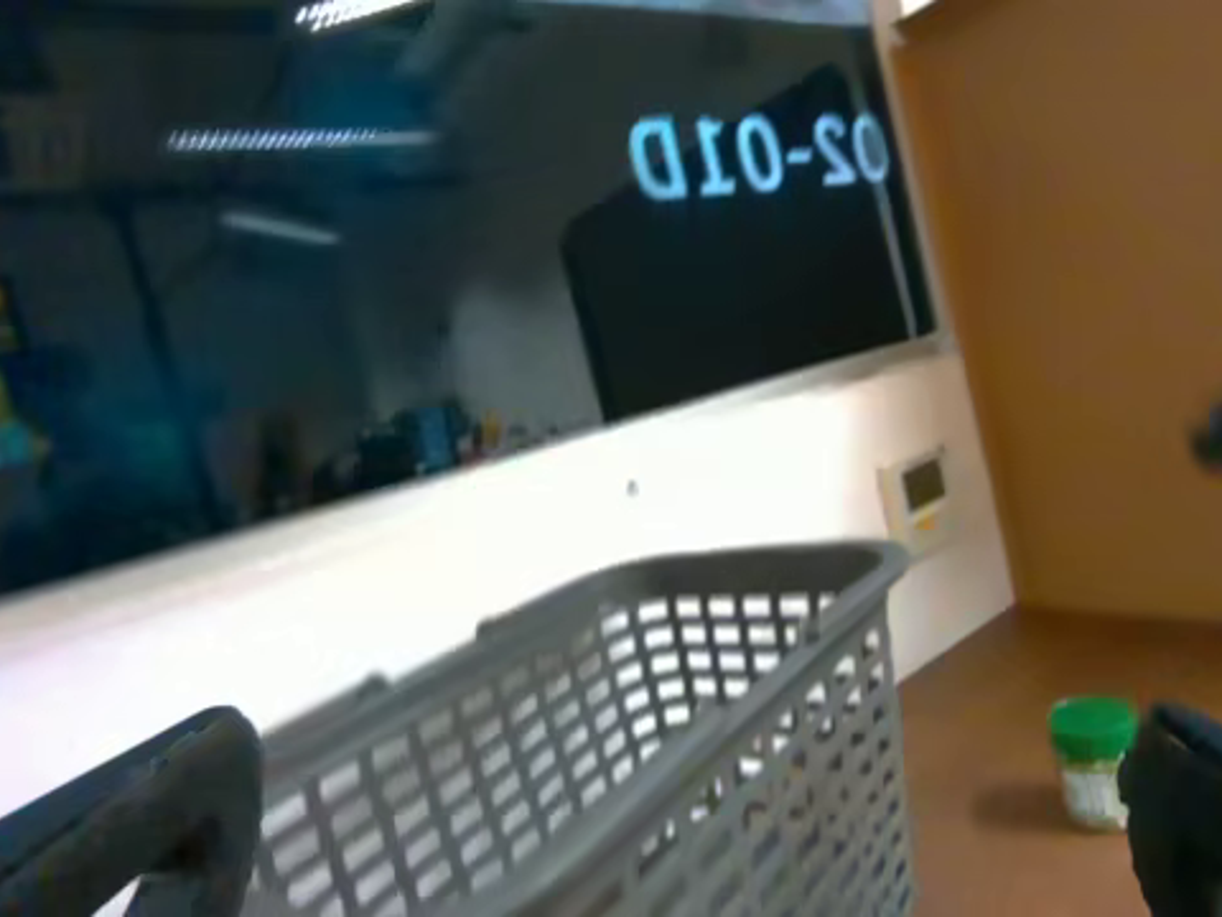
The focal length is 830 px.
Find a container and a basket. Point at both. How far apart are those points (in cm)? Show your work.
Container: pixel (1095, 803), depth ≈ 9.0 cm
Basket: pixel (706, 790), depth ≈ 36.0 cm
Difference across the image ≈ 11.7 cm
Depth difference = 36.0 - 9.0 = 27.0 cm
Distance = sqrt(difference across the image^2 + depth difference^2) = sqrt(11.7^2 + 27.0^2) = 29.4 cm
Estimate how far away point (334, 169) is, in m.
0.654
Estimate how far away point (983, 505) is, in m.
1.119
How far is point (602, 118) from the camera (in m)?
0.806
